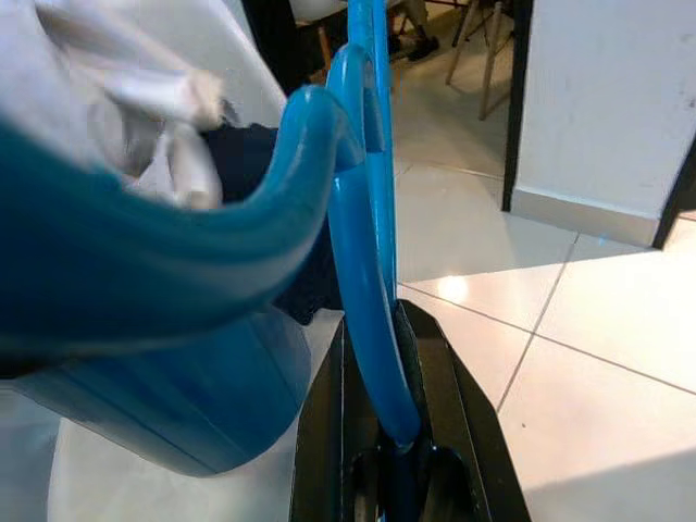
Prompt: Quick one: depth of the surface at column 141, row 147, in cm?
Response: approx. 29.7 cm

Prompt: In terms of distance from the camera, by what margin does the surface at column 574, row 198 exceed the surface at column 620, row 40, in cm?
Response: approx. 21.1 cm

Prompt: Give me the range from the camera to the surface at column 596, row 425. (Unit: cm)
Response: approx. 80.0 cm

Prompt: Could you estimate how far the surface at column 266, row 315 is from the camera, in cm?
Response: approx. 42.5 cm

Prompt: farther from camera: the surface at column 475, row 297 or the surface at column 358, row 156?
Response: the surface at column 475, row 297

